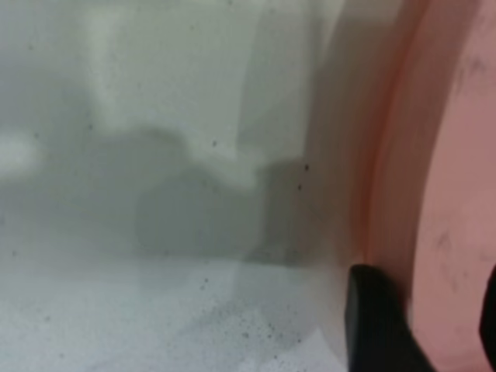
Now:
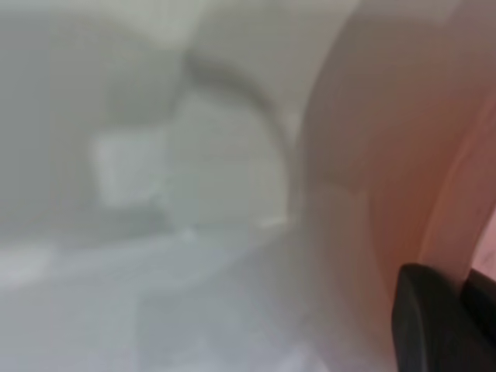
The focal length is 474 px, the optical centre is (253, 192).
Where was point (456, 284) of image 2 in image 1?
on the gripper
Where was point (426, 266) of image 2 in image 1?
moved
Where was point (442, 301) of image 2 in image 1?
on the gripper
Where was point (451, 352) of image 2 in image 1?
on the gripper
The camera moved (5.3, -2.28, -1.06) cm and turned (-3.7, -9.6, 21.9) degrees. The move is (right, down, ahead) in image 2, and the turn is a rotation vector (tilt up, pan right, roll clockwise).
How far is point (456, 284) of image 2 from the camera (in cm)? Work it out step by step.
In image 1: it moves with the camera, so can't triangulate
Depth: about 11.3 cm
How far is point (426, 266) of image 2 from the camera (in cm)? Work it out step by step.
In image 1: it moved, so can't triangulate
Depth: about 12.4 cm
